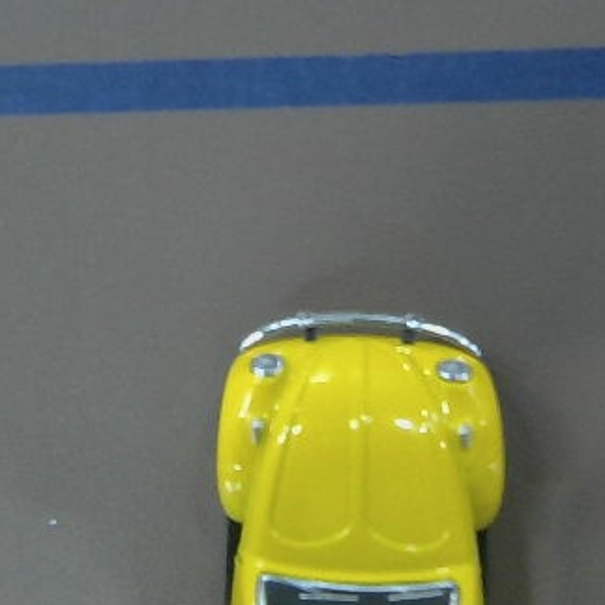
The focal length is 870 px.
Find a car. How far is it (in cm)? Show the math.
Pixel: (358, 454)
Edge pixels: (218, 469), (504, 469)
Size in pixels = 504 − 218 = 286 px
Actual size ≈ 4.7 cm
Distance from the camera = focal length × actual size ÷ size in pixels = 870 × 4.7 ÷ 286 = 14.3 cm
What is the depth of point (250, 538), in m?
0.137
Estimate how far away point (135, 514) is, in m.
0.163
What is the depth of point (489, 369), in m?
0.164
